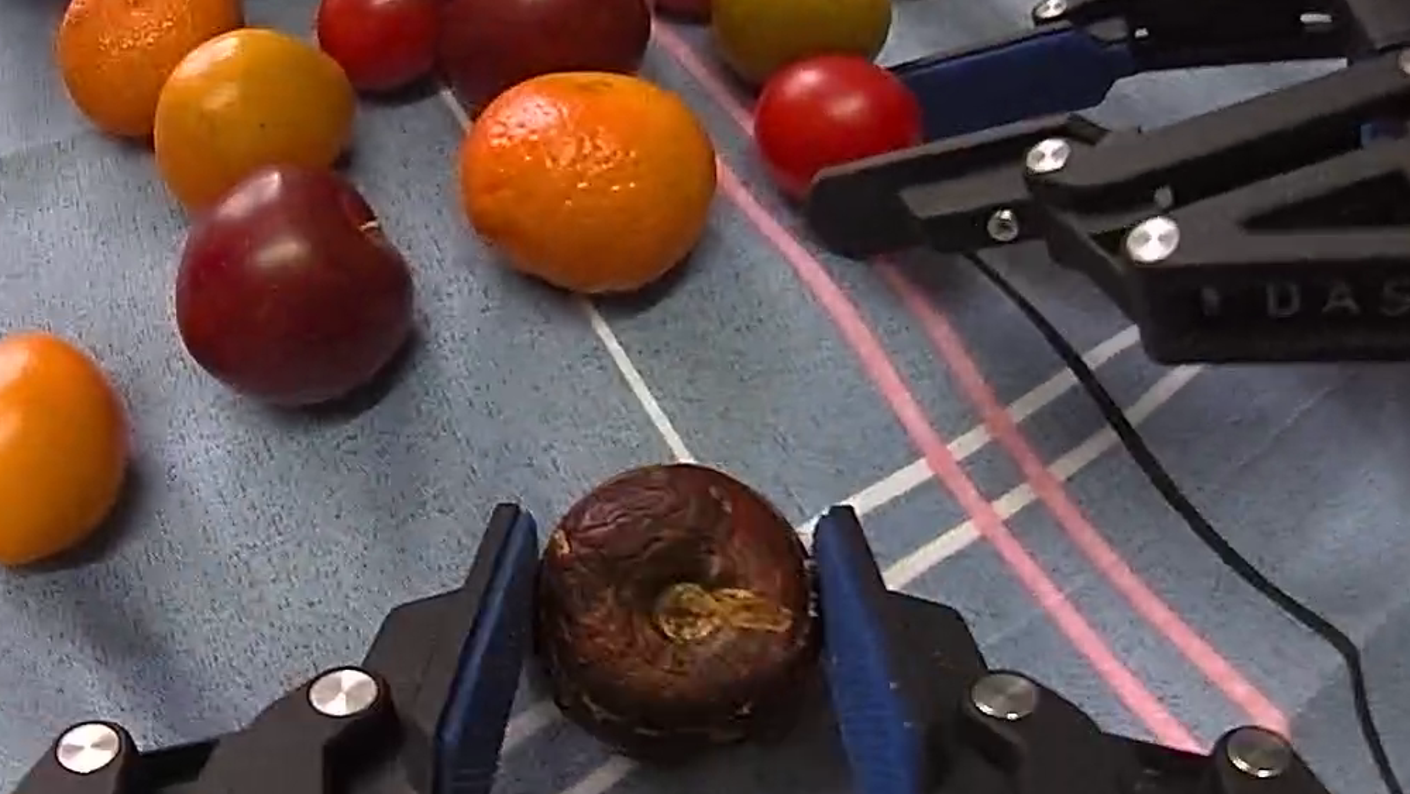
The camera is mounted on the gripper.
Reading the picture as a north-up map, is the dark brown wrinkled fruit @ (671,597) further north than the orange @ (585,176)?
no

Name the side of the orange @ (585,176) where the tomato @ (836,106) isn't, right or left.
left

Suppose a light puff of air blows the orange @ (585,176) slightly toward the camera's left. Do the orange @ (585,176) and the tomato @ (836,106) end up closer together or further apart?
further apart

